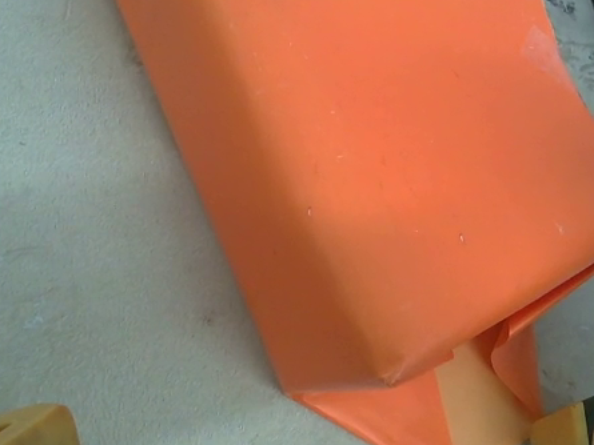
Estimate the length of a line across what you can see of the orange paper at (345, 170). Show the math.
True size ≈ 15.4 cm
Edge pixels: (215, 227), (568, 76)
Apparent size = √((568 - 215)² + (227 - 76)²) = 384 px
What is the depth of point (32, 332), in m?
0.17
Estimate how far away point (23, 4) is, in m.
0.21
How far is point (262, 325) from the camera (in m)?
0.19
